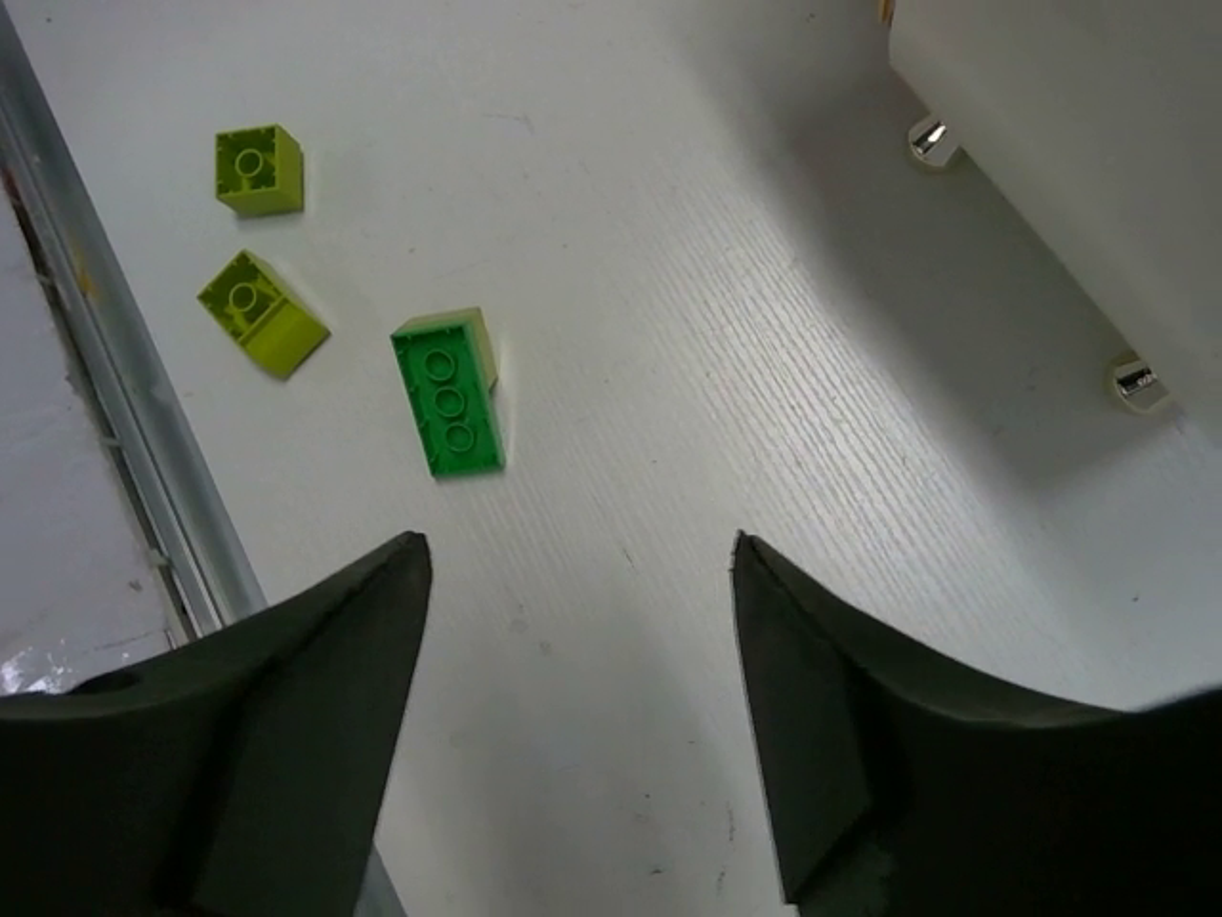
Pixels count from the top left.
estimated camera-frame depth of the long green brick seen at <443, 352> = 29.9 centimeters
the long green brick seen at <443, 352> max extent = 6.8 centimeters
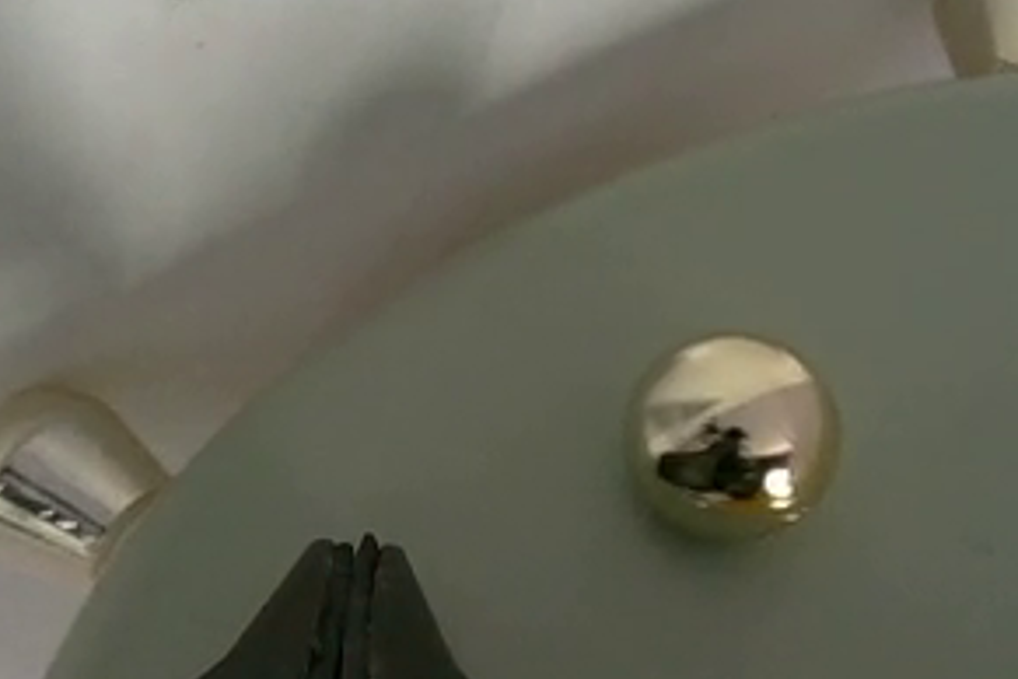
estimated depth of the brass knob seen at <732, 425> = 13.7 centimeters
